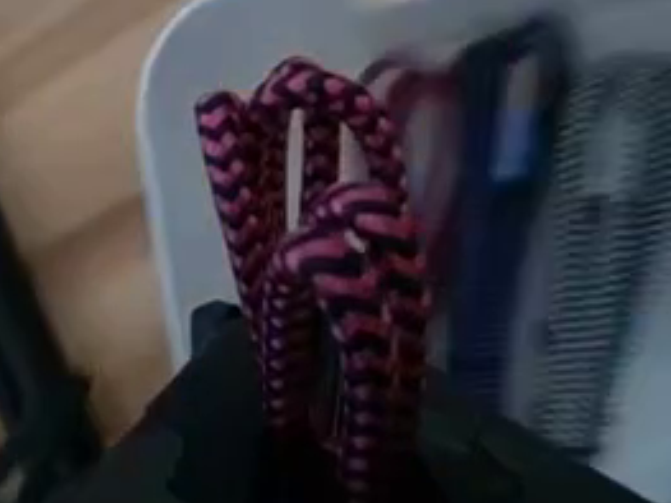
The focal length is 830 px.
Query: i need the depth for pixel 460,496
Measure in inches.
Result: 2.6 inches
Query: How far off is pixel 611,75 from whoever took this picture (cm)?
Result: 21.1 centimetres
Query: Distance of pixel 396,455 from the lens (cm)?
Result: 7.1 centimetres
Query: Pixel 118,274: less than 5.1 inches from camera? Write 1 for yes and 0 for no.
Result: 0
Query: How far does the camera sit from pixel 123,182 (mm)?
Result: 261 millimetres
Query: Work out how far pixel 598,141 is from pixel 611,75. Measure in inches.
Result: 0.7 inches
